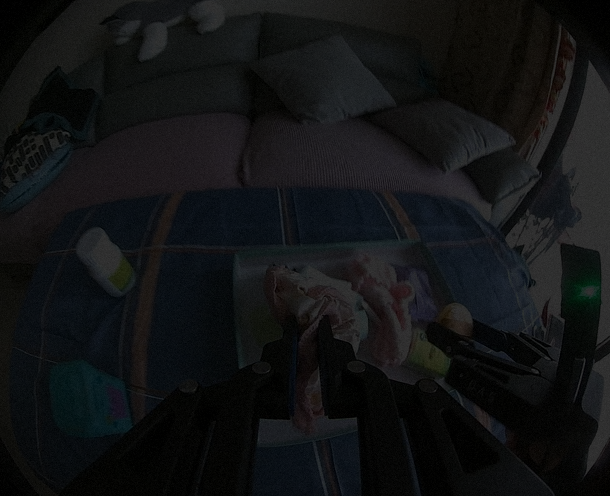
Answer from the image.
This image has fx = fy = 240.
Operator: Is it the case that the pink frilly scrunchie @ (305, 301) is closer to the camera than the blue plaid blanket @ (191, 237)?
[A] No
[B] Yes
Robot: B
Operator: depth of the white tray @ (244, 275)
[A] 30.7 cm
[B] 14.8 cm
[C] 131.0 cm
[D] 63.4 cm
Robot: A
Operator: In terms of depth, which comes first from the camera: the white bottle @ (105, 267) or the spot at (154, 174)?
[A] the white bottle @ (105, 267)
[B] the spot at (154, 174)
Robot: A
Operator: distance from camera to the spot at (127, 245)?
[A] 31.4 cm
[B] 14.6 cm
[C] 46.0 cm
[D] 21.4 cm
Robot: A
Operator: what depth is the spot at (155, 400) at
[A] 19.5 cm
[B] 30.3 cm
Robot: A
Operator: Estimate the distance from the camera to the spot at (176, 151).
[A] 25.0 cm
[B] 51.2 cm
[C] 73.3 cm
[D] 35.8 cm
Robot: B
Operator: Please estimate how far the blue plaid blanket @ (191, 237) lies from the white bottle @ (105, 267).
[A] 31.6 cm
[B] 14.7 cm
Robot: B
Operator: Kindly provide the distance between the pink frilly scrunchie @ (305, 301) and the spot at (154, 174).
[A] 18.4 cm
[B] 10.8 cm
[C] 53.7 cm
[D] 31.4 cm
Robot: C
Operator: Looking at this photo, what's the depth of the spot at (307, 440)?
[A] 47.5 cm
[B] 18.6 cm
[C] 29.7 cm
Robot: B
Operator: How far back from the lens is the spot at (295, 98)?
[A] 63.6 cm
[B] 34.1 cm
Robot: A
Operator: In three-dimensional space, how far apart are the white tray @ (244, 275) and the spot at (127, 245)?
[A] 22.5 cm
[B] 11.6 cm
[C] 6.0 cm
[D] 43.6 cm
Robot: A
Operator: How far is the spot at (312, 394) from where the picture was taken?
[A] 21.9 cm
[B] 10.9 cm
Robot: B
